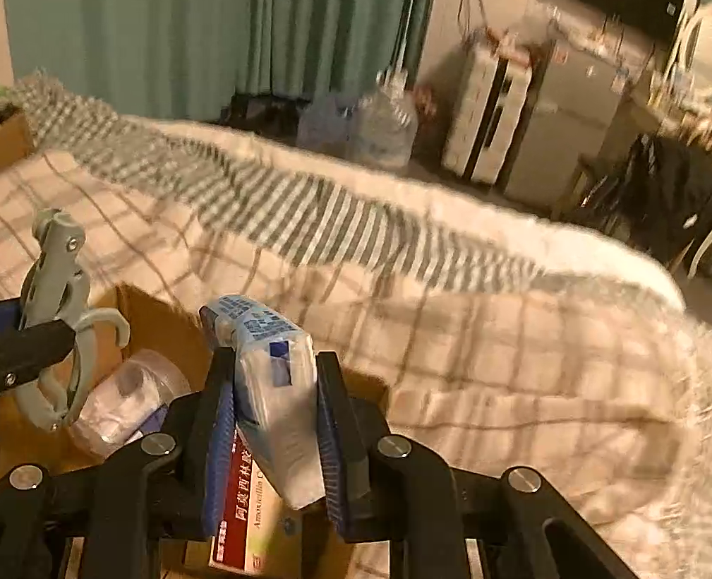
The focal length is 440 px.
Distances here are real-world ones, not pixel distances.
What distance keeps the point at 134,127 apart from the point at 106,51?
719 mm

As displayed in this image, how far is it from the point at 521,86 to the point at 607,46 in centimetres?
68.4

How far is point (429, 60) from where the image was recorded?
78.85 inches

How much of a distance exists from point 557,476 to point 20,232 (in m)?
0.525

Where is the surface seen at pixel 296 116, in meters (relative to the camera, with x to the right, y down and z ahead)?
(-0.287, -0.891, 2.105)

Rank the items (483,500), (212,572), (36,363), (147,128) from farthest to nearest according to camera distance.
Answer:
(147,128) > (212,572) > (36,363) > (483,500)

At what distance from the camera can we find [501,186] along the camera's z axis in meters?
1.973

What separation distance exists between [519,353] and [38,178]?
53.3cm

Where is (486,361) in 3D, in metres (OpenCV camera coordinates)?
(0.120, 0.065, 0.380)

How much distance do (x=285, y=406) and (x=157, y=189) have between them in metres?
0.450

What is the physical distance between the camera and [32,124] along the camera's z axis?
546mm

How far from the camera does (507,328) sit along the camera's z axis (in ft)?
1.294

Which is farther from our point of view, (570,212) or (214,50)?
(214,50)

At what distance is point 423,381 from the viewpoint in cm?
38.4

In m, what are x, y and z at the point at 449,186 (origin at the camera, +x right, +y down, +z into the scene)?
(0.435, -0.458, 1.919)

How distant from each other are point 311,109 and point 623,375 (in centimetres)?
181.3

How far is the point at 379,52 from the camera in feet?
6.732

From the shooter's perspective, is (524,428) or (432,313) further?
(432,313)

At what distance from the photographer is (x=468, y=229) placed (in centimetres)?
68.4

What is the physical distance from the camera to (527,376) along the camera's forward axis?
1.200ft

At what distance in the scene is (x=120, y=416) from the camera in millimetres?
274

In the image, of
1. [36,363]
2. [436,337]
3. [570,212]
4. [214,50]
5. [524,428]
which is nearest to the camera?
[36,363]
